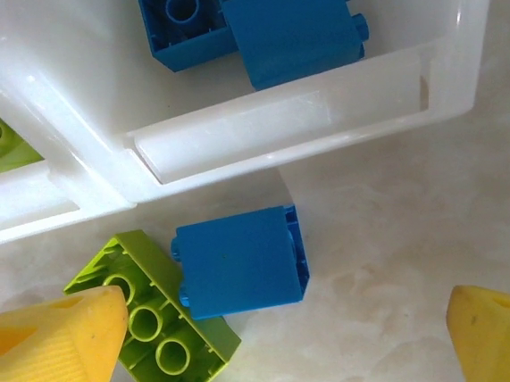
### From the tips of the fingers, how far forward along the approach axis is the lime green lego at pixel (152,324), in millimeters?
28 millimeters

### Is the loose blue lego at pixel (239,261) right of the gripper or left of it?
left

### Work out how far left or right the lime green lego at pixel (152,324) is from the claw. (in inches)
2.1 inches left

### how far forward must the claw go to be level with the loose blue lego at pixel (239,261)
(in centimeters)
2.4 centimeters

